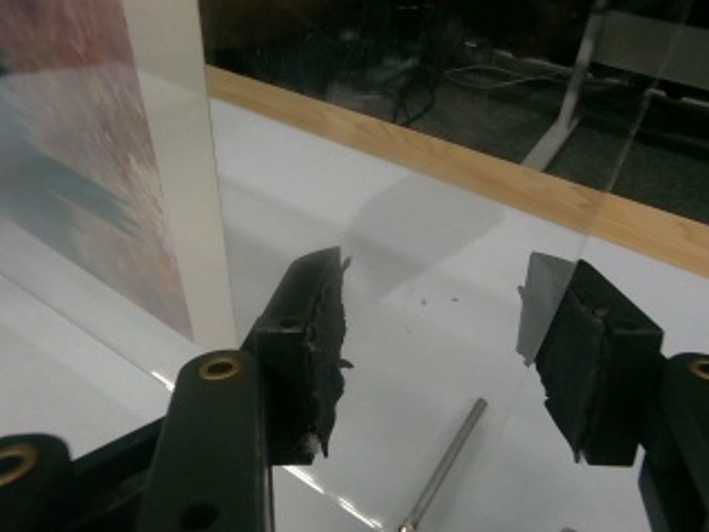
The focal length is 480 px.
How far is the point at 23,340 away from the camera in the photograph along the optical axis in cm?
25.2

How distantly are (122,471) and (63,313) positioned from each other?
23.2 cm

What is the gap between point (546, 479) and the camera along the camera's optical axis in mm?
197

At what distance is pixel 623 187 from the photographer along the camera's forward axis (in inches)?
56.06

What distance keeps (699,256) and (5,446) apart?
0.379 metres

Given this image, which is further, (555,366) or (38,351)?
(38,351)

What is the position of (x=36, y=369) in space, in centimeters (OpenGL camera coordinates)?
(-15.1, -4.9, -23.9)

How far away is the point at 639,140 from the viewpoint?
161.3 cm

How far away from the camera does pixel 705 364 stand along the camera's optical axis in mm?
65

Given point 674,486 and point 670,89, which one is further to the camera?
point 670,89

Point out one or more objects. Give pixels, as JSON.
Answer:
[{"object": "small metal pin", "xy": [446, 459]}]

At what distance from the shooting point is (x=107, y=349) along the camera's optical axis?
9.71 inches

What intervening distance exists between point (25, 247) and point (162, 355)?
129 millimetres

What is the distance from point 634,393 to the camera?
7.1 centimetres

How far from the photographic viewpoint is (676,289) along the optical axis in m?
0.270

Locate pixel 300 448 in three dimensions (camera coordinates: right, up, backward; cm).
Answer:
(-0.9, -2.9, -7.8)

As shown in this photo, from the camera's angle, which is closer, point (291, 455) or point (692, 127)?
point (291, 455)
